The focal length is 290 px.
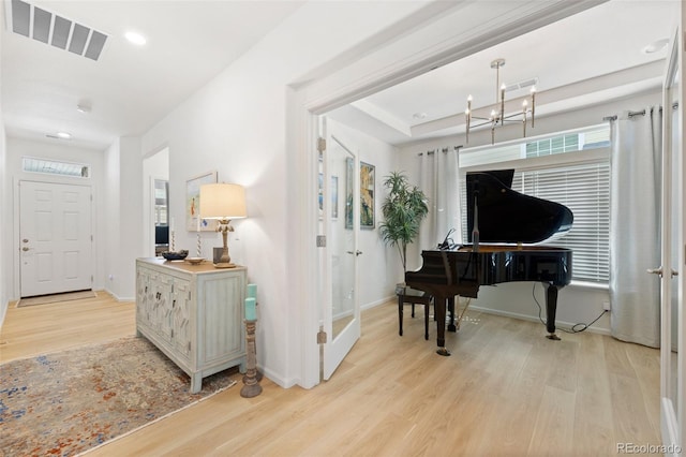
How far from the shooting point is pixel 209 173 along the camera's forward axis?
117 inches

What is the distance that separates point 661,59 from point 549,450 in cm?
356

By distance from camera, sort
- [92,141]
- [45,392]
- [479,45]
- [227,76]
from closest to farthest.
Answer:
[479,45] → [45,392] → [227,76] → [92,141]

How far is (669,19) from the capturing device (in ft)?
7.14

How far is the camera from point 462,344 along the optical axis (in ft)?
9.73

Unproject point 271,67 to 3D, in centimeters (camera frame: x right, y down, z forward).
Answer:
(-57, -129, 229)

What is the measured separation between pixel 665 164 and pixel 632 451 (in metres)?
1.53

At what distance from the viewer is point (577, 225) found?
11.7ft

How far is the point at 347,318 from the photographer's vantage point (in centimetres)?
288

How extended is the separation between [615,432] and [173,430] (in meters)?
2.60

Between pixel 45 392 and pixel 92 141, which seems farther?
pixel 92 141

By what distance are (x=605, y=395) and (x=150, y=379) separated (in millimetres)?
3395

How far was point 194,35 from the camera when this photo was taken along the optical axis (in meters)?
2.34

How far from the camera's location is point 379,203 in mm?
4789

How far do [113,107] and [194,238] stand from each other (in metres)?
2.01

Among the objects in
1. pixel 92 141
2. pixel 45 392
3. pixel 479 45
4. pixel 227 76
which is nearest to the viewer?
pixel 479 45

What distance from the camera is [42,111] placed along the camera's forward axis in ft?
12.2

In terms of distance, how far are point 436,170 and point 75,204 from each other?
6.53 metres

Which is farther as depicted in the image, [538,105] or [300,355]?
[538,105]

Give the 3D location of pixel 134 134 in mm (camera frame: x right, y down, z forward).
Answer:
(-3427, -1542, 4703)

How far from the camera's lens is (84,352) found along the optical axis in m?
2.72

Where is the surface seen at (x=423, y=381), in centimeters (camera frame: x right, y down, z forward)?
(64, 120, 225)

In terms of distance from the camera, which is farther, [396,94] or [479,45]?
[396,94]
